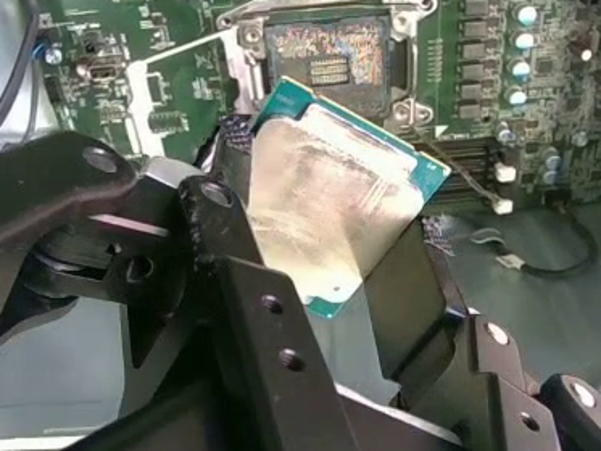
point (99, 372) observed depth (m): 0.28
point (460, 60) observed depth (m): 0.31
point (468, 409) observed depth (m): 0.10
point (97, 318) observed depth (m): 0.32
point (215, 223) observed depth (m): 0.10
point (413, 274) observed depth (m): 0.14
